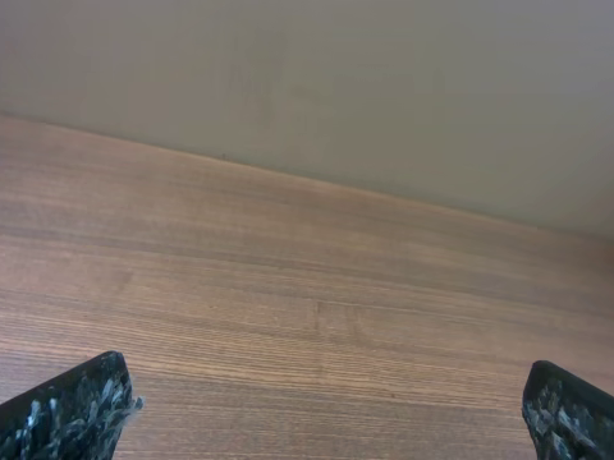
1. Which is further into the scene, the surface at (379, 313) or the surface at (337, 109)?
I think the surface at (337, 109).
2. Checking: how far is the surface at (274, 211) from my camera right now?
It's roughly 513 millimeters from the lens.
3. How far into the scene is the surface at (76, 206), counting from the camera?
I'd say 427 millimeters.
4. What is the depth value of the surface at (96, 332)?
301 millimeters or so.
5. In this photo, does the surface at (123, 176) lie less than 200 millimeters from the point the shot was taken from? Answer yes or no.
no
6. how far away is the surface at (32, 173) from the camera in this shot
Roughly 458 millimeters.
